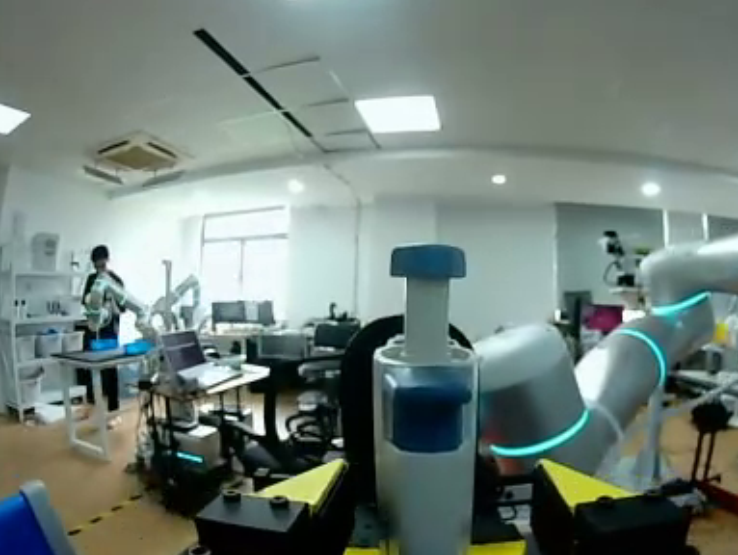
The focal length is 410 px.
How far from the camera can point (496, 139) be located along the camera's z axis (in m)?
3.50

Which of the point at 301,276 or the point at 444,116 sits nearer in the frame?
the point at 444,116

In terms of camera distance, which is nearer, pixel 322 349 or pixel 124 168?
pixel 322 349

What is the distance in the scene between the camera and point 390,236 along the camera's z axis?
17.362 feet

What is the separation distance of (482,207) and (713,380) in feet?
12.46

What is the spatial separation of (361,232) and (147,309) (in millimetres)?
3292

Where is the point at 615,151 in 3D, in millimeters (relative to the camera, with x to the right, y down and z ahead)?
(2314, -1288, 3307)

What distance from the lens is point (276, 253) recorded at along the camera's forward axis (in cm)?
566.2

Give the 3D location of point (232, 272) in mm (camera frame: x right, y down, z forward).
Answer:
(-2017, -96, 5793)

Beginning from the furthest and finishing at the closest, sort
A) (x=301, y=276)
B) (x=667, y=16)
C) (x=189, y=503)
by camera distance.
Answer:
(x=301, y=276), (x=189, y=503), (x=667, y=16)

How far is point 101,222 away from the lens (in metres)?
4.42

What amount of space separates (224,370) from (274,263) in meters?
3.56

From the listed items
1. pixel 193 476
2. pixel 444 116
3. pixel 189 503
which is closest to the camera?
pixel 189 503

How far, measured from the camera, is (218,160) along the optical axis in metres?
4.13

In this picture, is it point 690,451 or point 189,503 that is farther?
point 690,451

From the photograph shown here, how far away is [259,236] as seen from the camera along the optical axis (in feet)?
18.85

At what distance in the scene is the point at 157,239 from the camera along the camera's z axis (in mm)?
5462

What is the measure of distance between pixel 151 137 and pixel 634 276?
3961mm

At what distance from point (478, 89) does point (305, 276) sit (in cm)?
352.4

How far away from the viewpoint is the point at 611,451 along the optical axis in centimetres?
29.9

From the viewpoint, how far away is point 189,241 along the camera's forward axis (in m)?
6.00

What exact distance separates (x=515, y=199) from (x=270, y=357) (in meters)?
3.67

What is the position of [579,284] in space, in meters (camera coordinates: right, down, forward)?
(2.740, 0.056, 4.878)
